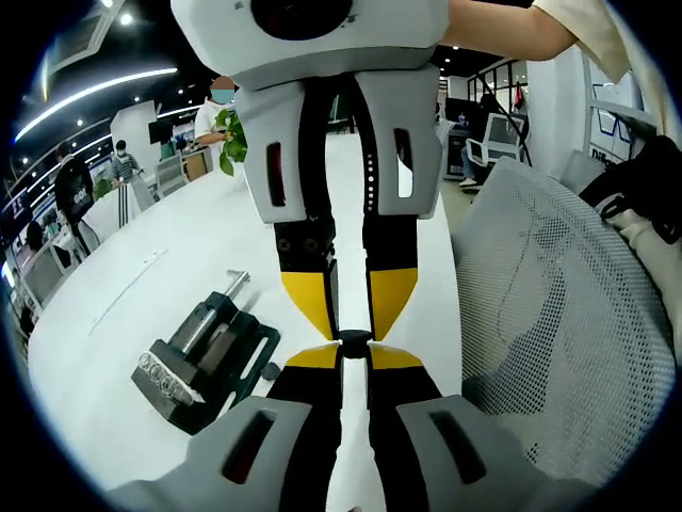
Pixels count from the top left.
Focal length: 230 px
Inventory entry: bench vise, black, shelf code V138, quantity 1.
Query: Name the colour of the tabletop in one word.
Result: White
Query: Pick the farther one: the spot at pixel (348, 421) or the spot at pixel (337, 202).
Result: The spot at pixel (337, 202)
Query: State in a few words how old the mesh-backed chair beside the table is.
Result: Can't tell from the photo.
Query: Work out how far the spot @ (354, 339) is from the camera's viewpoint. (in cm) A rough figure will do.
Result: 11 cm
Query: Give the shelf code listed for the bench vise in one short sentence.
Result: The shelf code is V138.
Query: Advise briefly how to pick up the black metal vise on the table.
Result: Grip its solid body firmly.
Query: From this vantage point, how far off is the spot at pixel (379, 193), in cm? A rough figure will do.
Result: 8 cm
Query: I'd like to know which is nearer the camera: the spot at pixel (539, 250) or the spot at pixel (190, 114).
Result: The spot at pixel (539, 250)
